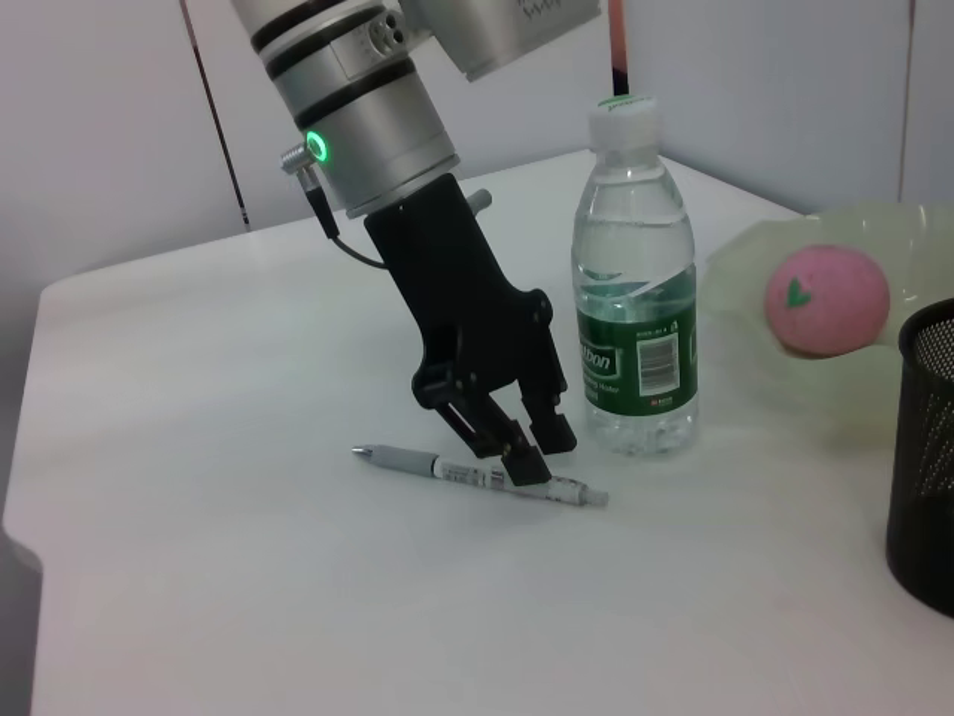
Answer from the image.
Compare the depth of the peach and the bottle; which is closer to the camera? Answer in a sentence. In this photo, of the peach and the bottle, the one closer to the camera is the bottle.
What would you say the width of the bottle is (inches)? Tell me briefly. The true width of the bottle is 2.3 in.
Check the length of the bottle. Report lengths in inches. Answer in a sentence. In the real world, the longest dimension of the bottle is about 7.0 in.
